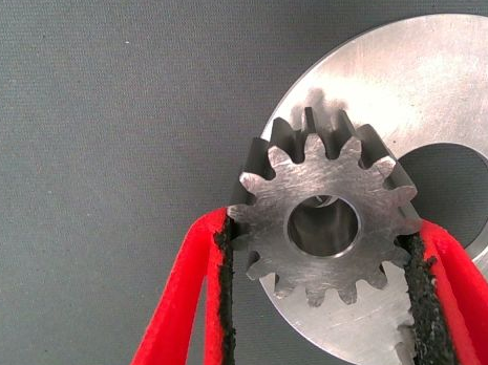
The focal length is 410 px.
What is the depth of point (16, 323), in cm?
15.1
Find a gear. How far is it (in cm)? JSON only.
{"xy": [326, 210], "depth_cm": 10.2}
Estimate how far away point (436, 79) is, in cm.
12.4
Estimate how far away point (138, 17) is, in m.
0.128
